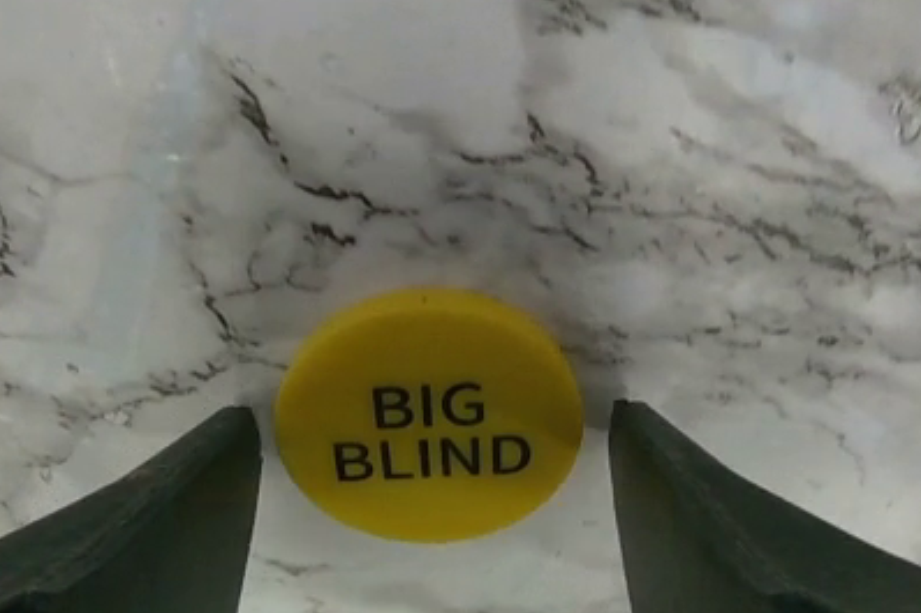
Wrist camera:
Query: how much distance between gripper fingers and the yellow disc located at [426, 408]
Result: 0.8 centimeters
